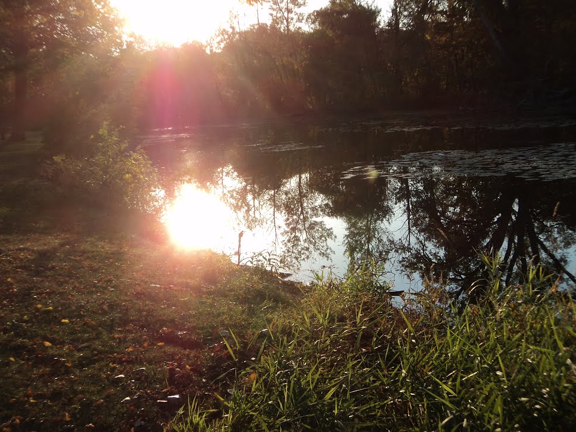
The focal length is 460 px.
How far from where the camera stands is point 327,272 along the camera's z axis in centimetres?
864

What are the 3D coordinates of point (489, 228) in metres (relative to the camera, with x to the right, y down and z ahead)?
(4.21, 0.27, 9.65)

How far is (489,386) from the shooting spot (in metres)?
3.26

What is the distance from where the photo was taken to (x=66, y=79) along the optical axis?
68.7ft

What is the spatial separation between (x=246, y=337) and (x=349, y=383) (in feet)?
7.25

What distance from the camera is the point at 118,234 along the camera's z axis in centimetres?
1035

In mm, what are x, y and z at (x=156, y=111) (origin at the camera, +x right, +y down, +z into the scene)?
(-15190, -12056, 53538)

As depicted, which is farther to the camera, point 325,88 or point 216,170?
point 325,88

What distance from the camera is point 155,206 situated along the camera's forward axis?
1288cm

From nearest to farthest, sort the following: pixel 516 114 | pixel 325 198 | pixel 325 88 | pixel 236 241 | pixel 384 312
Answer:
pixel 384 312 → pixel 236 241 → pixel 325 198 → pixel 516 114 → pixel 325 88

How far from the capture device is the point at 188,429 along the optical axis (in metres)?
3.96

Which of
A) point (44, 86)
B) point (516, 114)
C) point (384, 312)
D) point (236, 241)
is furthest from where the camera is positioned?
point (516, 114)

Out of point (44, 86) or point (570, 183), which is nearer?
point (570, 183)

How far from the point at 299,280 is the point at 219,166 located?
14.1 metres

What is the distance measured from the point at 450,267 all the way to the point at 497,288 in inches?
130

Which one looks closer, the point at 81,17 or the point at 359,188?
the point at 359,188

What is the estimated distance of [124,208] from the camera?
12.8 m

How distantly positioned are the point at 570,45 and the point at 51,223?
36.4m

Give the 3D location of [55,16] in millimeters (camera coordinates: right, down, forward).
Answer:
(-9506, -8179, 18981)

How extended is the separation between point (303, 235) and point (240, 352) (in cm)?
579

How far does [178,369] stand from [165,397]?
0.49 m

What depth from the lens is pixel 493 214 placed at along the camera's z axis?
10.4 metres

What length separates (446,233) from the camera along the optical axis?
1004cm
